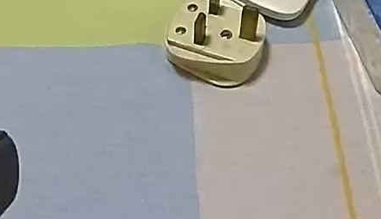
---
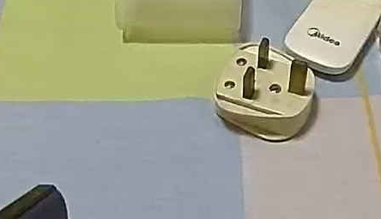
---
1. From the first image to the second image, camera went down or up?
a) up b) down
a) up
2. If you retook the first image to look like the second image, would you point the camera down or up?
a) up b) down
a) up
